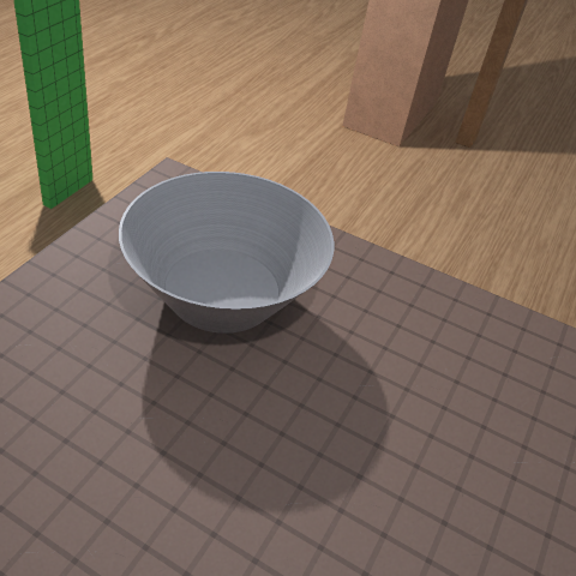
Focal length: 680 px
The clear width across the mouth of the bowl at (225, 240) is 21 centimetres.
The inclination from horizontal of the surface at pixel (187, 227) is 60 deg.
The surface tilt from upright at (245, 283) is 90 deg.
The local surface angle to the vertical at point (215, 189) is 29 deg.
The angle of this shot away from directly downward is 47 deg.
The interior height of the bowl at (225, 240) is 8 centimetres.
